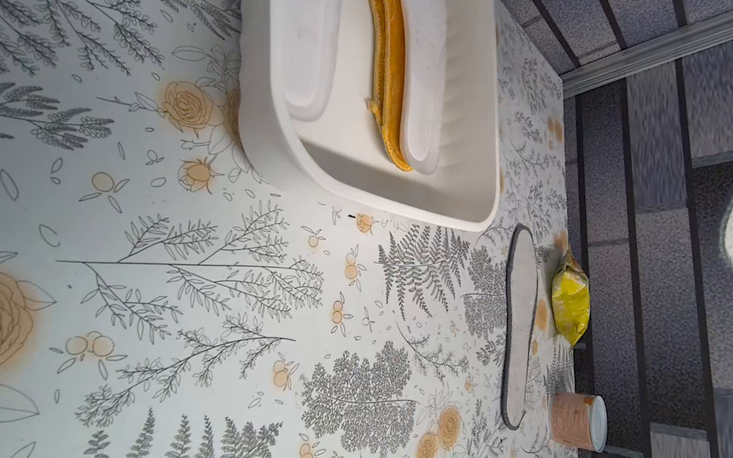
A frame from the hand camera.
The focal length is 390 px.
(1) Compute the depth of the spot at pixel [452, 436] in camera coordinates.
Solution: 395 millimeters
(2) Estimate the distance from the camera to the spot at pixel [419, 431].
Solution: 359 millimeters
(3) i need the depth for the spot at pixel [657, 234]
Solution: 670 millimeters
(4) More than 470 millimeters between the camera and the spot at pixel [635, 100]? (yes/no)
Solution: yes
